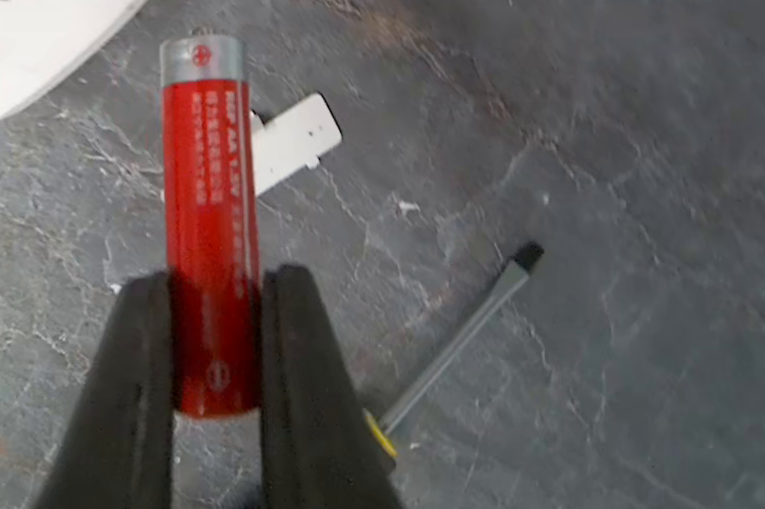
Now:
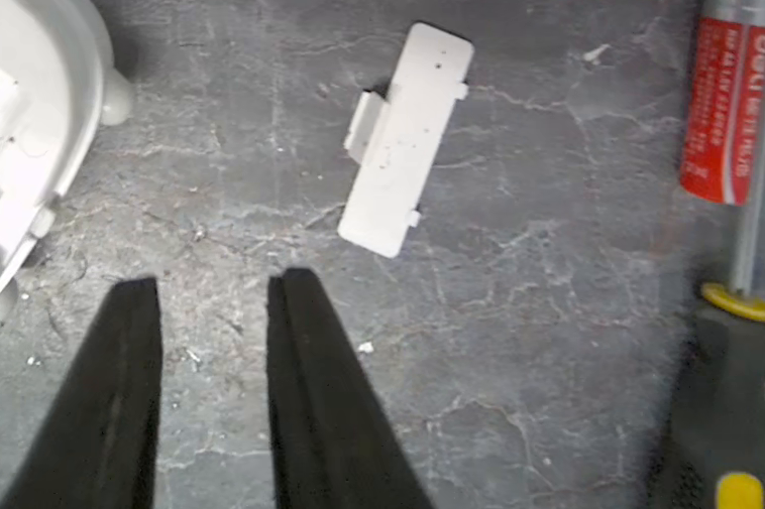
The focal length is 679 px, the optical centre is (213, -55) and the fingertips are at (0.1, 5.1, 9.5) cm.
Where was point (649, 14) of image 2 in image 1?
[455, 208]
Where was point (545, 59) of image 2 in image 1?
[375, 185]
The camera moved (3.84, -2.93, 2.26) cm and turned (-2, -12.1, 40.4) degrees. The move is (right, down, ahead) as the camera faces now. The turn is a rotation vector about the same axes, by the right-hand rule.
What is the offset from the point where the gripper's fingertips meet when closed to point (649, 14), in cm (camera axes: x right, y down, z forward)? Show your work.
In image 1: (455, 208)
Lens distortion: small, but non-square pixels can throw off triangulation
Depth by eye ≈ 17.5 cm
Right of the camera = (x - centre x) * depth / focal length = (649 - 213) * 17.5 / 679 = 11.2 cm
Down from the camera = (y - centre y) * depth / focal length = (14 - (-55)) * 17.5 / 679 = 1.8 cm
From the fingertips = (right, down, depth) - fingertips = (11.2, 1.8, 17.5) - (0.1, 5.1, 9.5) = (11.1, -3.3, 8.0) cm
If I closed now, would that point be between the fingertips? no
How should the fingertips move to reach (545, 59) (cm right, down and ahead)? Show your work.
In image 1: (375, 185)
Lens distortion: small, but non-square pixels can throw off triangulation
Depth by eye ≈ 17.7 cm
Right of the camera ≈ 8.7 cm
Down from the camera ≈ 2.8 cm
From the fingertips = (right, down, depth) - fingertips = (8.7, 2.8, 17.7) - (0.1, 5.1, 9.5) = (8.6, -2.3, 8.2) cm
If I closed now, would that point be between the fingertips? no
